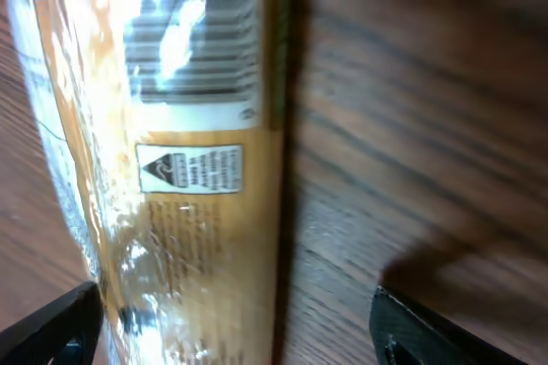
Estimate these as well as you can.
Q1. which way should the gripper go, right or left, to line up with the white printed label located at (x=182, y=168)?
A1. left

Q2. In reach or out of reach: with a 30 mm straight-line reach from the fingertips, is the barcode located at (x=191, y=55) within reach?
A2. no

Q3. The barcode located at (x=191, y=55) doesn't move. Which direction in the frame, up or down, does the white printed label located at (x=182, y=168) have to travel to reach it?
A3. up

